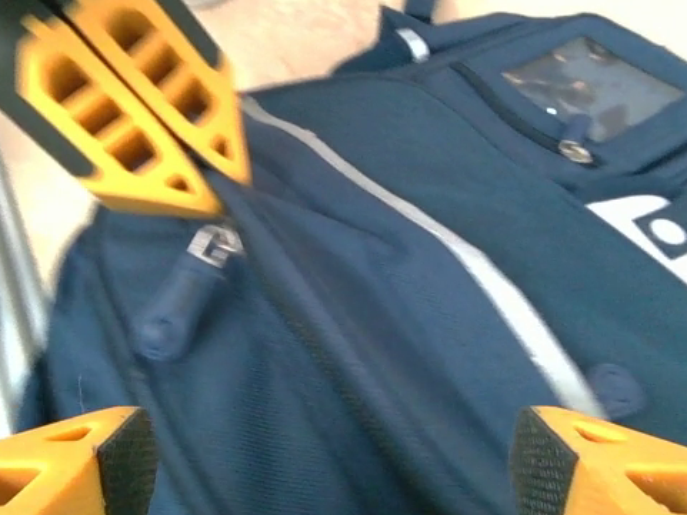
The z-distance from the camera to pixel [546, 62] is 36 cm.
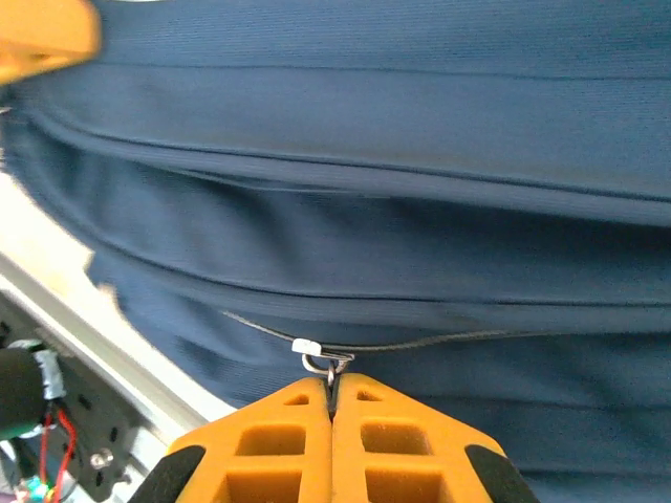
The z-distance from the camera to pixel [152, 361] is 27 cm.
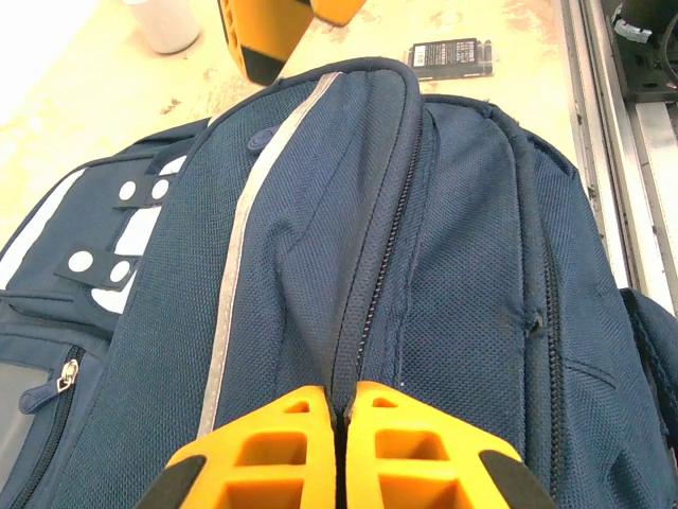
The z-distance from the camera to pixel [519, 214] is 12 cm.
